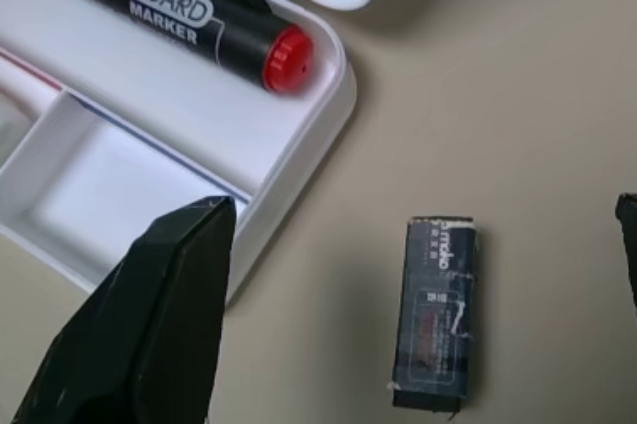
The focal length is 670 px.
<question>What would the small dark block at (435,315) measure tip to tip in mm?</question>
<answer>around 41 millimeters</answer>
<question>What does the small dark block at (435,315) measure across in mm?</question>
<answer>16 millimeters wide.</answer>
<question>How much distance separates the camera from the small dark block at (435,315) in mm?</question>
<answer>Looks like 144 millimeters.</answer>
